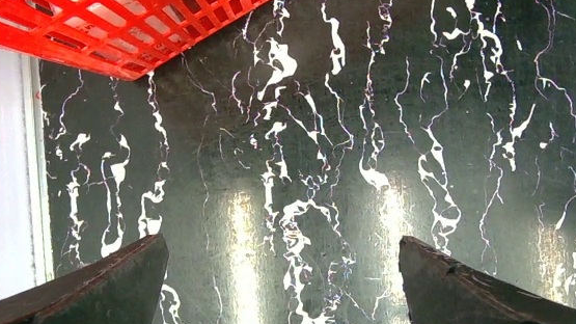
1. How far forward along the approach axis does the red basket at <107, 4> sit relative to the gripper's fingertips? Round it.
Around 6 inches
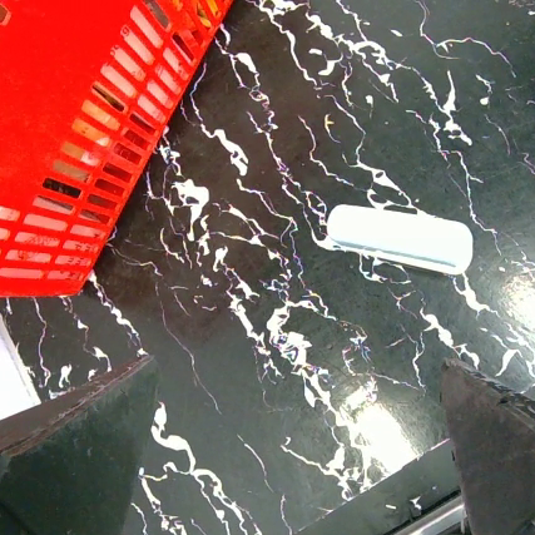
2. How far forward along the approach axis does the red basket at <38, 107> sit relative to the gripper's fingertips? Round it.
Around 9 inches
